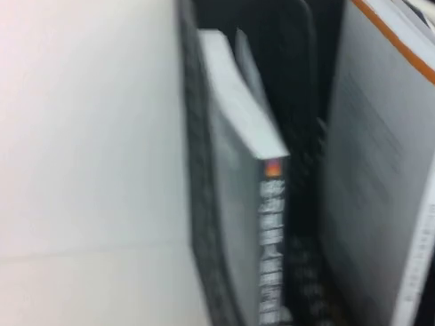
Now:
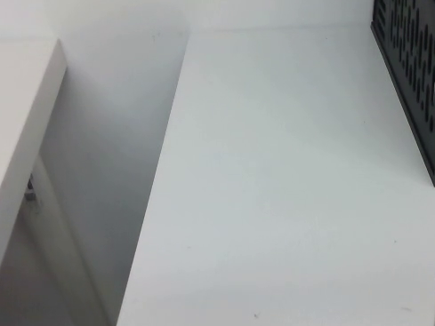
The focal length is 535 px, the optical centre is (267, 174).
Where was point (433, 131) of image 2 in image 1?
out of view
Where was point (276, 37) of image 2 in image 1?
[91, 264]
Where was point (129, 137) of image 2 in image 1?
out of view
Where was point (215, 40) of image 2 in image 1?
[23, 272]
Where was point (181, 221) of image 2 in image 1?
out of view
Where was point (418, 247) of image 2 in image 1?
out of view
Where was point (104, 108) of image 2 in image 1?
out of view
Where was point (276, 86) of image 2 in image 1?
out of view
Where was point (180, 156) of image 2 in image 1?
out of view
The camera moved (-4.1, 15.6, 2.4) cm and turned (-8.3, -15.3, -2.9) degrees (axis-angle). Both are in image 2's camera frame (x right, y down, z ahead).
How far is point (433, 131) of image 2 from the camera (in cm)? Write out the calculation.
Same point in image 1: out of view, so can't triangulate
Estimated depth ≈ 39.1 cm
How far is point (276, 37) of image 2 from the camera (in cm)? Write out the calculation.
Same point in image 1: (91, 264)
Lens distortion: small
Without the rotation = (91, 264) rotated by (8.3, 15.3, 2.9) degrees = (239, 178)
Shift in y = 178 - 37 = 141 px
Pixels from centre = 178 - 174 = 4 px
Depth = (focal length * move down - pixels from centre * move ahead) / shift = (535 * 15.6 - 4 * 2.4) / 141 = (8346 - 9.6) / 141 = 8336.4 / 141 = 59.1 cm
